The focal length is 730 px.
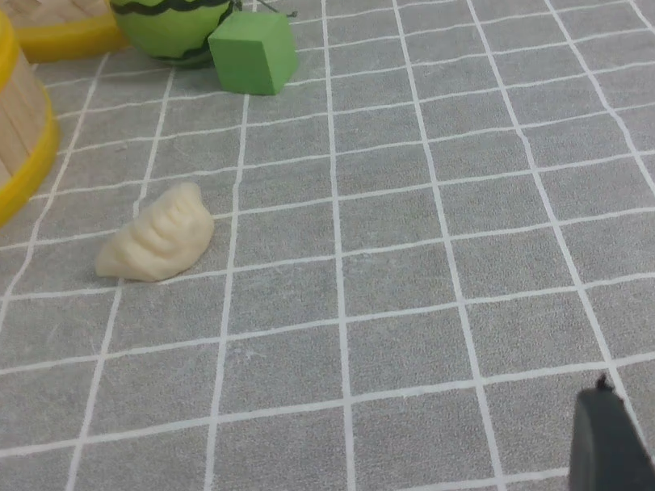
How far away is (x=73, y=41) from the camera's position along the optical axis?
1.607ft

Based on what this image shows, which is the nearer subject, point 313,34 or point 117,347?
point 117,347

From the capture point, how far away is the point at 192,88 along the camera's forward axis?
446mm

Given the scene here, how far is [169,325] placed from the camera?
1.003 feet

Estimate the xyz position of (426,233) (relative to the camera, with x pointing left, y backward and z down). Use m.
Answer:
(-0.043, -0.318, -0.005)

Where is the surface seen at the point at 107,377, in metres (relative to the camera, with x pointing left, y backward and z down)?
(0.084, -0.291, 0.051)

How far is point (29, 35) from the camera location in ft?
1.619

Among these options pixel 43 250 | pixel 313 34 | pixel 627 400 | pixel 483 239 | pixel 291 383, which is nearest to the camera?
pixel 627 400

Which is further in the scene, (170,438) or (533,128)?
(533,128)

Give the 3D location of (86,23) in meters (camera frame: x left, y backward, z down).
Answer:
(0.153, -0.490, -0.141)

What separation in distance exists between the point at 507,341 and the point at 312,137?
17.0cm

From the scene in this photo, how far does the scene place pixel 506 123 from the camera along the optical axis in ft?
1.211

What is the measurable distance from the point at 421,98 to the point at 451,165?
64 millimetres

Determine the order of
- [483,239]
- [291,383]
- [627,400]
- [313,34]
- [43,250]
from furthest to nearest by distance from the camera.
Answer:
1. [313,34]
2. [43,250]
3. [483,239]
4. [291,383]
5. [627,400]

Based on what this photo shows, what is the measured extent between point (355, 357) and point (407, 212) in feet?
0.275

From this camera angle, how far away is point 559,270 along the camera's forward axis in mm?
288

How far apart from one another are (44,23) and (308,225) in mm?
273

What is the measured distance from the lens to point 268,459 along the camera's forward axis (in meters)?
0.250

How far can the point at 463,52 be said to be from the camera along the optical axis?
0.427 metres

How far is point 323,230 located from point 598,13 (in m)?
0.235

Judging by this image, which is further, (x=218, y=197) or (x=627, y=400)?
(x=218, y=197)

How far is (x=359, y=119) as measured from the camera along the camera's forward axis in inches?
15.51

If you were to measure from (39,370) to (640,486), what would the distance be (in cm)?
26.4
